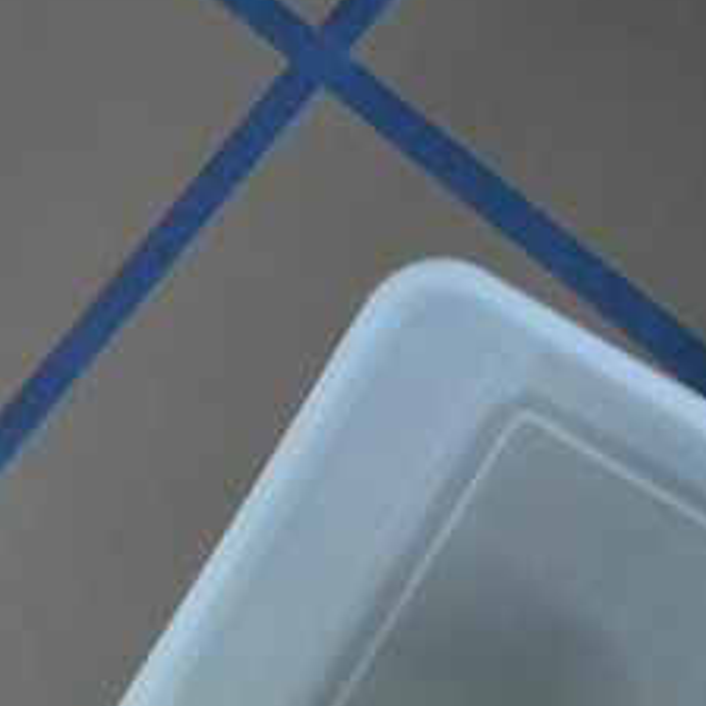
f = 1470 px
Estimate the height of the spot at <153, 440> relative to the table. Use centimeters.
0.0cm
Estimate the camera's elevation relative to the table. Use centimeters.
33.7cm
